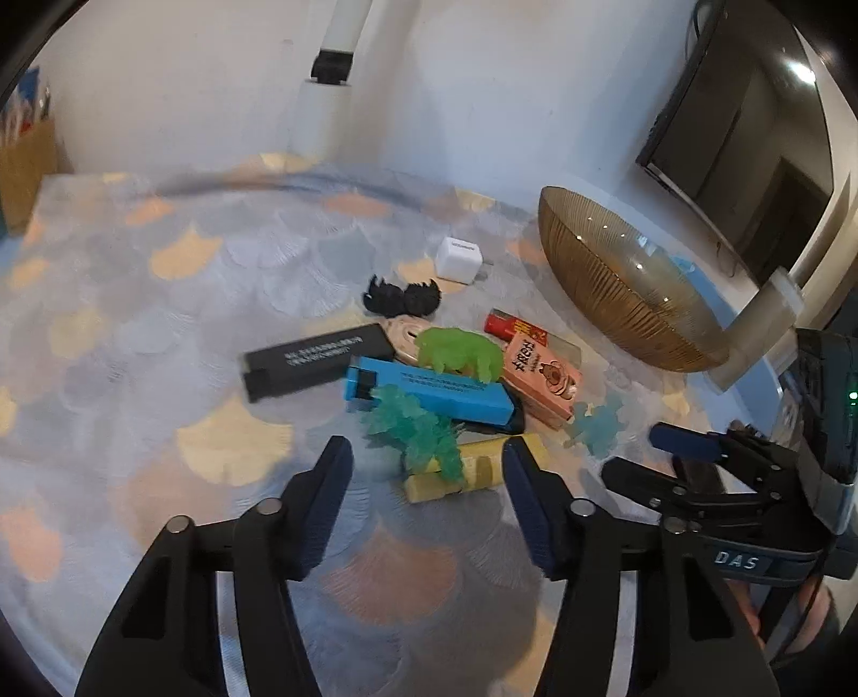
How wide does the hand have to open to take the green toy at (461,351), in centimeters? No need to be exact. Probably around 2 centimeters.
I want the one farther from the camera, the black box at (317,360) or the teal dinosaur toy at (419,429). I'd go with the black box.
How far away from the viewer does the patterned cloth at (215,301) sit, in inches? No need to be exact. Maybe 6 inches.
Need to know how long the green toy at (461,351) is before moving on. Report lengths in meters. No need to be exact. close to 0.05 meters
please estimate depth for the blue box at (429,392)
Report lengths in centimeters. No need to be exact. I'd estimate 14 centimeters.
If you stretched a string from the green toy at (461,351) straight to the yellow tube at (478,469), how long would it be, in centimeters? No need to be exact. Around 6 centimeters, point to point.
